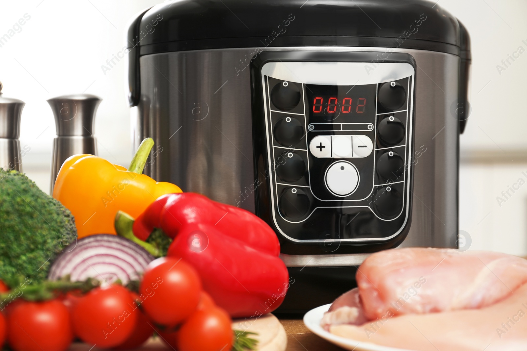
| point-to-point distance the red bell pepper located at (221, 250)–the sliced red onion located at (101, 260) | 0.074 m |
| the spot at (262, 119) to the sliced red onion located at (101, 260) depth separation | 0.078 m |
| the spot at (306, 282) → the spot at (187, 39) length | 0.198 m |
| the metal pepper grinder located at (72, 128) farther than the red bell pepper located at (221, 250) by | 0.222 m |
